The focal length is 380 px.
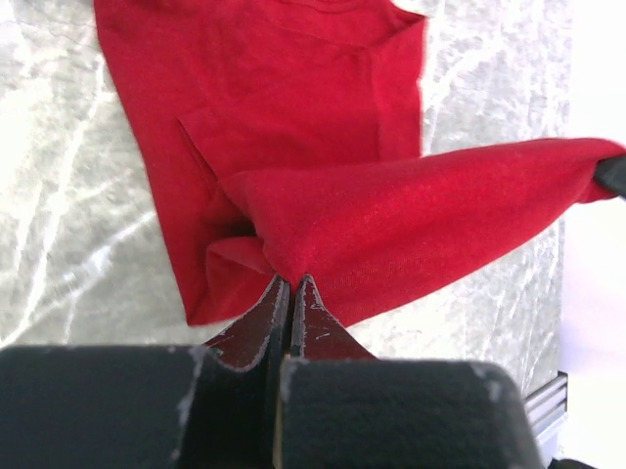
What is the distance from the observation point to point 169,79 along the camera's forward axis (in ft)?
0.775

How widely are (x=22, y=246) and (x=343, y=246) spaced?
0.565 ft

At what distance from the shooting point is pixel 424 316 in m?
0.420

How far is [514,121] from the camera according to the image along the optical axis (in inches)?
20.54

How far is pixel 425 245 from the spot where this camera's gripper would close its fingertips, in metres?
0.073

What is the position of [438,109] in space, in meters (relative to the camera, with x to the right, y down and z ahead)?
(0.139, -0.139, 0.415)

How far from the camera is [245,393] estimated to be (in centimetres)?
4.7

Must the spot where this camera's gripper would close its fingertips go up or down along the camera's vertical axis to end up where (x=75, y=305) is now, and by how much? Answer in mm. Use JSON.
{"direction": "down", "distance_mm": 22}

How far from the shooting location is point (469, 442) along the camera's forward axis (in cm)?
2.9

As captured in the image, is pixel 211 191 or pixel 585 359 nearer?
pixel 211 191

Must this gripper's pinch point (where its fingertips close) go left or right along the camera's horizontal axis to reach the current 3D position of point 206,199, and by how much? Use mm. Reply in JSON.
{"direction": "left", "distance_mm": 63}

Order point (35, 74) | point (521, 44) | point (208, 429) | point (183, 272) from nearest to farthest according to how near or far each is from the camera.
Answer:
point (208, 429)
point (35, 74)
point (183, 272)
point (521, 44)

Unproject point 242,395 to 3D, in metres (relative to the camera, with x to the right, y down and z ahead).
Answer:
(-0.009, 0.020, 0.047)

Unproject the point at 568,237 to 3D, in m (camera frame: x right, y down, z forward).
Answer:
(0.453, 0.002, 0.667)

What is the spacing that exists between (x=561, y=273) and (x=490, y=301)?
0.244 m

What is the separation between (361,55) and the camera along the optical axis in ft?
1.084

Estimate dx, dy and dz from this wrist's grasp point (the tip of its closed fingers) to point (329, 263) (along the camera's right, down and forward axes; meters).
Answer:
(0.013, -0.007, 0.009)

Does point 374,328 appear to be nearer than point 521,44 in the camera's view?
Yes

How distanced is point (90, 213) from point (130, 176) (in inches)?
1.25

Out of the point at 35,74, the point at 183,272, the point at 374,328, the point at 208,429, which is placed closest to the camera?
the point at 208,429

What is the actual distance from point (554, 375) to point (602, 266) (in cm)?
20.6

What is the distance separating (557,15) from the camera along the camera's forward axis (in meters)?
0.585

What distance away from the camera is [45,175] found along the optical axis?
20.6 cm

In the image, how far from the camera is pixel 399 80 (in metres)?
0.359

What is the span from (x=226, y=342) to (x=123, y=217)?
0.594 ft

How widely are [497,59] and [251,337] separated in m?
0.535
